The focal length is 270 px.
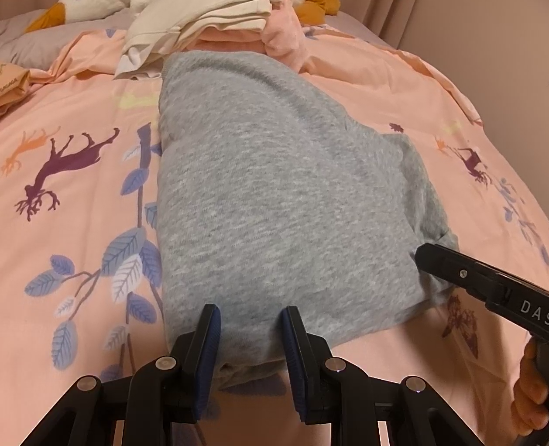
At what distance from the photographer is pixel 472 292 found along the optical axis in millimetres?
124

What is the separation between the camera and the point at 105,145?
211mm

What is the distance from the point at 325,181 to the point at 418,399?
127 mm

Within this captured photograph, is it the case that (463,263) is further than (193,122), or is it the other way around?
(193,122)

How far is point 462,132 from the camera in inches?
18.00

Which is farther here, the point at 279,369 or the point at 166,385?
the point at 279,369

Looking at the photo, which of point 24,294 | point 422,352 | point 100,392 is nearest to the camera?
point 100,392

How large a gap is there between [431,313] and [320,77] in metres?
0.44

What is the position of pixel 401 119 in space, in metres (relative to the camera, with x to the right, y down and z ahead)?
(0.219, -0.180, 0.404)

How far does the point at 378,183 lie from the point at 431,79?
1.998 feet

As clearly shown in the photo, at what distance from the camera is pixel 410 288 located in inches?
5.96

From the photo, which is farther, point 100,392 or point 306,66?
point 306,66

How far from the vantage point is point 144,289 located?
139 millimetres

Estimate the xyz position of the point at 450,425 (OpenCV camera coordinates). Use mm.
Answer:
(47, 50, 43)

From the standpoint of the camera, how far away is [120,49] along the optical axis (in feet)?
1.01

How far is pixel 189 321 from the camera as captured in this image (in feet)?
0.36

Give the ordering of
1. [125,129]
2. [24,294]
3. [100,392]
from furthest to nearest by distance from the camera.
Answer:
[125,129] → [24,294] → [100,392]

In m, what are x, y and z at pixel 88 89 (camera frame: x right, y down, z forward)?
(-0.250, -0.194, 0.275)

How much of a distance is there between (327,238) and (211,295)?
6.4 centimetres

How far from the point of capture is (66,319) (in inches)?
4.42

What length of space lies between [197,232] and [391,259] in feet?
0.37

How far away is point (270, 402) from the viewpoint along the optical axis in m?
0.12

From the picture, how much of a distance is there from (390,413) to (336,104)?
0.780 ft
